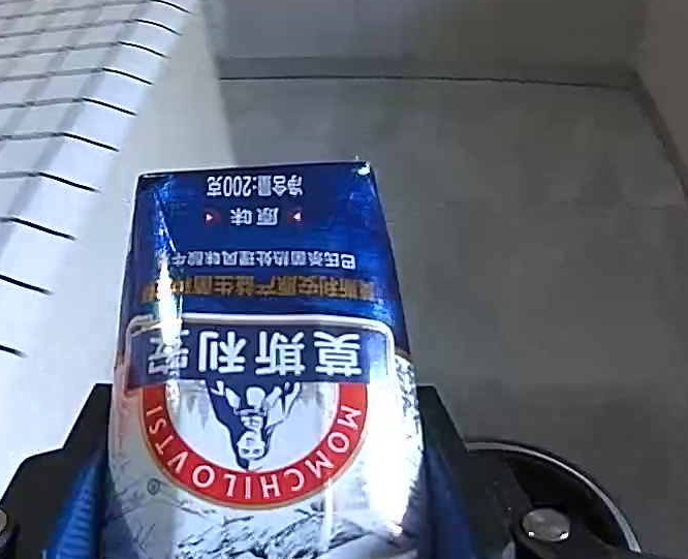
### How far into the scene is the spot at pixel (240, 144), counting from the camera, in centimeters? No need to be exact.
Depth: 172 cm.

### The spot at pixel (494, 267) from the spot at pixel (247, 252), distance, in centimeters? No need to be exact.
Looks like 135 cm.

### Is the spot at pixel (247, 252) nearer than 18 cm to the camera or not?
Yes

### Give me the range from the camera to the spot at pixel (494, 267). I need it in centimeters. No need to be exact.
I'd estimate 141 cm.

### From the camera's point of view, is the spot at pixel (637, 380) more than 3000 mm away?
No

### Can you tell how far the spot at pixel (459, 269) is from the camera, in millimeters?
Looks like 1406 mm.

